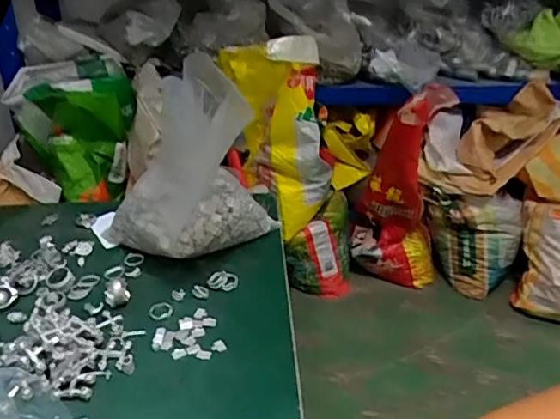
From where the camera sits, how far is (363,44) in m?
1.681

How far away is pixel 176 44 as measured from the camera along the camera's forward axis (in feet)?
5.580

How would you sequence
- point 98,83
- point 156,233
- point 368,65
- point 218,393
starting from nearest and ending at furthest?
point 218,393, point 156,233, point 98,83, point 368,65

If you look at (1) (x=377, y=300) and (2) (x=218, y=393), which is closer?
(2) (x=218, y=393)

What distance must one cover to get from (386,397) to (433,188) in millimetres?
656

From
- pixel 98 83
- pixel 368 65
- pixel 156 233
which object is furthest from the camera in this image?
pixel 368 65

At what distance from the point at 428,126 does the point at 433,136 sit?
69mm

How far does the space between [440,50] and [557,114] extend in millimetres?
413

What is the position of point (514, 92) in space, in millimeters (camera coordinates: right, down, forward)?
(753, -376, 1748)

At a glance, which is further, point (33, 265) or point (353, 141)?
point (353, 141)

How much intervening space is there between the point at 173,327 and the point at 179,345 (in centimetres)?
2.4

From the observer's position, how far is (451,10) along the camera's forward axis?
5.270 ft

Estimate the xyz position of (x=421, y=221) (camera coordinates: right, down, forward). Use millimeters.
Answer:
(448, 37, 1730)

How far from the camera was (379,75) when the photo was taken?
5.474 ft

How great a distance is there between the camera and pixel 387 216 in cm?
163.3

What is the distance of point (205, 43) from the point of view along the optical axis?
158.6cm

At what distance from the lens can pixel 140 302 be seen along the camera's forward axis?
21.41 inches

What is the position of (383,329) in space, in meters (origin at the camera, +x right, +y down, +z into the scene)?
(0.297, 0.344, 1.565)

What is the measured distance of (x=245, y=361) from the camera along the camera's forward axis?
0.486 m

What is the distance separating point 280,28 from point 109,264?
1.170 meters

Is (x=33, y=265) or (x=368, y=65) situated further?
(x=368, y=65)

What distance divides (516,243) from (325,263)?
0.613 meters

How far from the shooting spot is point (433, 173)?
169.7cm
